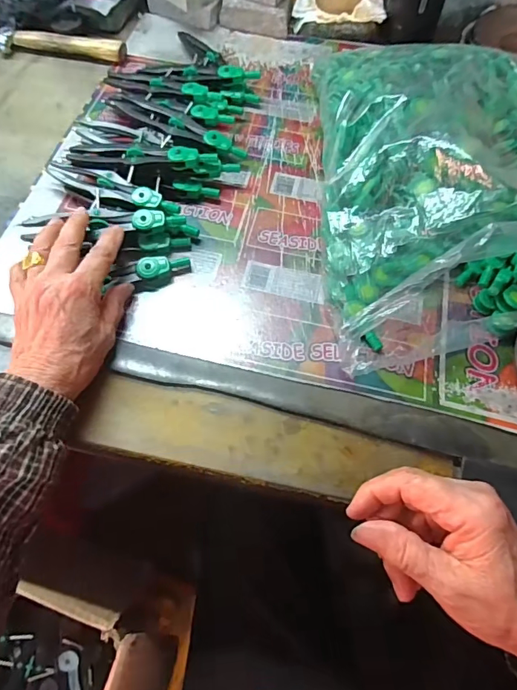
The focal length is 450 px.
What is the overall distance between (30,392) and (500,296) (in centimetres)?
35.8

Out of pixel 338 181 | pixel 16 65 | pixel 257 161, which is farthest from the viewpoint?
pixel 16 65

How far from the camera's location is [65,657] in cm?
41.3

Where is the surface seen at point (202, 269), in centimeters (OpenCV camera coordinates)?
(-5.0, -6.7, 39.7)

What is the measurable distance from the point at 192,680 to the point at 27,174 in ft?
1.70

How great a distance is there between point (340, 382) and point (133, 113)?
0.34 meters

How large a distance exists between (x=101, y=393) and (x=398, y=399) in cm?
22.3

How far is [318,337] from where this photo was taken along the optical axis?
36.9 cm

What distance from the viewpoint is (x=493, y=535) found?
0.23 m

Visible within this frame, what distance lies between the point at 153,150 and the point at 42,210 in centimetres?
12.0

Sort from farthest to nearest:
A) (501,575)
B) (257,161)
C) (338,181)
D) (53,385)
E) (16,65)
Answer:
1. (16,65)
2. (257,161)
3. (338,181)
4. (53,385)
5. (501,575)

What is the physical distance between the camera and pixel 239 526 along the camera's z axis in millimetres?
488

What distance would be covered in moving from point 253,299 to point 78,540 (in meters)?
0.70

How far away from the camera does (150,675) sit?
0.42m

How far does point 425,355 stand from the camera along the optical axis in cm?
36.3

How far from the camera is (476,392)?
0.35m

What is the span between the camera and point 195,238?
16.13 inches

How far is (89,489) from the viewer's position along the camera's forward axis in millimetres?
880

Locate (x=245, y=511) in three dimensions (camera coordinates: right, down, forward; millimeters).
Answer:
(-15, 179, 490)

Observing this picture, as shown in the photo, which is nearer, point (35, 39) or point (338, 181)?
point (338, 181)

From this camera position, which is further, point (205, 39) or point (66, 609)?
point (205, 39)

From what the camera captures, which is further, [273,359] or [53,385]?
[273,359]

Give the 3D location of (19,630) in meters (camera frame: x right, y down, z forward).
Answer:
(-0.235, 0.280, 0.442)
